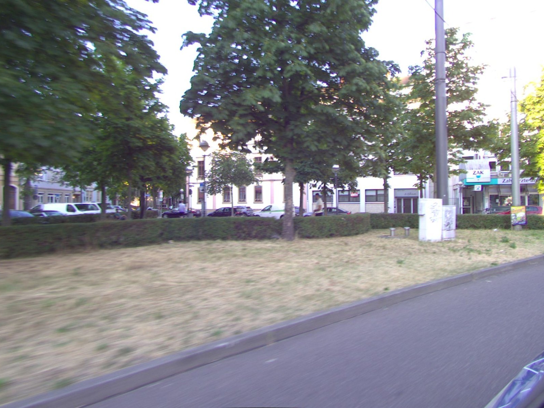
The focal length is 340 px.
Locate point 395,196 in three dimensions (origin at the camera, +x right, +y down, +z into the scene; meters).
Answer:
(13.99, -0.90, 38.47)

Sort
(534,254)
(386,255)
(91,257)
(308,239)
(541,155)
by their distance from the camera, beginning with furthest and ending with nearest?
1. (541,155)
2. (308,239)
3. (534,254)
4. (386,255)
5. (91,257)

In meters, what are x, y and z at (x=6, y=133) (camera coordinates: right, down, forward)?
(-4.48, -1.14, 5.57)

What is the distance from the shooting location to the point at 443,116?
42.0 ft

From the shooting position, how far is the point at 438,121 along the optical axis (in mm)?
12959

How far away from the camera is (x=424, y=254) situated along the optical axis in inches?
333

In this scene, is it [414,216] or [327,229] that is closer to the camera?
[327,229]

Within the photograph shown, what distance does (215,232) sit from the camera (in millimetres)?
11882

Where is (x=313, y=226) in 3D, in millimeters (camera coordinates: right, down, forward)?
(1538, 816, 12540)

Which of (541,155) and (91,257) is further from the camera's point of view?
(541,155)

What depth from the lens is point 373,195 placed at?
39422 mm

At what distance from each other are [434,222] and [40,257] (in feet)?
37.1

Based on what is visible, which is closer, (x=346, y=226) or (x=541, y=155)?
(x=346, y=226)

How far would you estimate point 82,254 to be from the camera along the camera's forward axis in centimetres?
817

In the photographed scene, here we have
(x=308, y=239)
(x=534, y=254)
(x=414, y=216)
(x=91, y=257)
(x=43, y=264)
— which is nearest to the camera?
(x=43, y=264)

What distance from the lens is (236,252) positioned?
26.6 feet

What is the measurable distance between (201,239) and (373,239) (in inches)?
215

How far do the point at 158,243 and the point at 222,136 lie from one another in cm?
410

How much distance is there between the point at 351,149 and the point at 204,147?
520cm

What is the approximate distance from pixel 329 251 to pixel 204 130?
193 inches

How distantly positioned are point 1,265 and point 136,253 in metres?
2.52

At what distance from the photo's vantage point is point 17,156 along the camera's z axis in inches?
275

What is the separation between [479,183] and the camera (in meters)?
33.4
